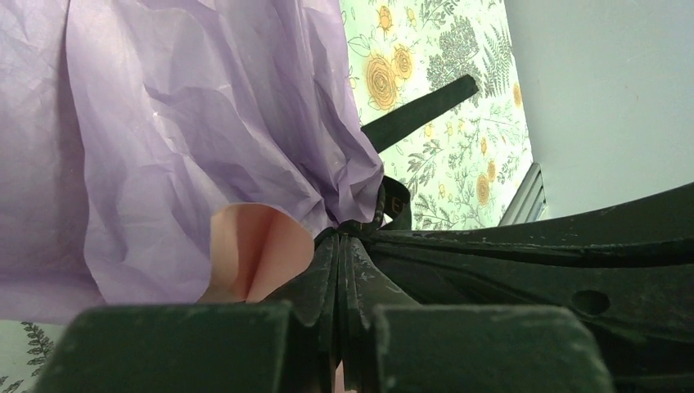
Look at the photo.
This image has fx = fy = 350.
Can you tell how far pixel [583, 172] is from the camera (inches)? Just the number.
23.6
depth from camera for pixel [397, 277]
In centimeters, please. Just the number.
13.3
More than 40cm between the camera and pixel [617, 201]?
Yes.
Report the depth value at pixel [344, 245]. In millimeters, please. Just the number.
127
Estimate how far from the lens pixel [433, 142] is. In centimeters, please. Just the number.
34.7
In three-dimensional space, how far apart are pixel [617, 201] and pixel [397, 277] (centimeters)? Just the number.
63.7
